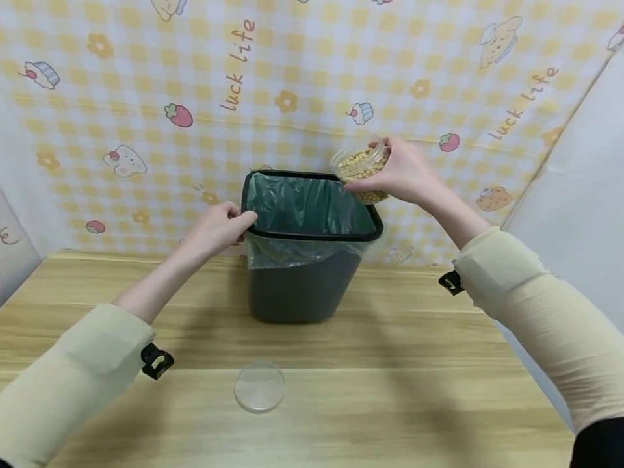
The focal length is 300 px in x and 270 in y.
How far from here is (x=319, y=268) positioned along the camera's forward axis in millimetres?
525

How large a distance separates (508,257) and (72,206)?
2.434 feet

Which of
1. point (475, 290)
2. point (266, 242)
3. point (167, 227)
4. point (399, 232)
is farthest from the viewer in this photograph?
point (399, 232)

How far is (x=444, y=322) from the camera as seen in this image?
667 millimetres

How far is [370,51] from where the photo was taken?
0.481 m

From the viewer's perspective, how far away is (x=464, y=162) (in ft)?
2.103

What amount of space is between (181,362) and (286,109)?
1.674 feet

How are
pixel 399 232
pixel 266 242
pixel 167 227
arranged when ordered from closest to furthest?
1. pixel 266 242
2. pixel 167 227
3. pixel 399 232

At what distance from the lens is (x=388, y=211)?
678 millimetres

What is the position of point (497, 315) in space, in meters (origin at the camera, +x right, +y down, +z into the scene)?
(0.201, 0.098, 0.336)

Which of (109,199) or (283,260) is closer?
(283,260)

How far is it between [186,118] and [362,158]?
0.307 metres

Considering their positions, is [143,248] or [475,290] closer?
[475,290]

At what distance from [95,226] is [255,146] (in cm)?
40.3

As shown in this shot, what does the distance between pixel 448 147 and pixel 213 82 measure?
455 millimetres

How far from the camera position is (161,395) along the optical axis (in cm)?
44.7

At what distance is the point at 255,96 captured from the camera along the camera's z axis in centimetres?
49.9

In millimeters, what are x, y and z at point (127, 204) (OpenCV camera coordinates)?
(-379, -68, 608)

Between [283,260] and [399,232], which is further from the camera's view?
[399,232]

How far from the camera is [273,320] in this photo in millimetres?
590

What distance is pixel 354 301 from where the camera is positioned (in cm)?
67.0

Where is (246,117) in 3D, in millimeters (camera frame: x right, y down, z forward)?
(-113, -223, 518)

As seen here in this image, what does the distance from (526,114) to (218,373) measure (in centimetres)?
74.4
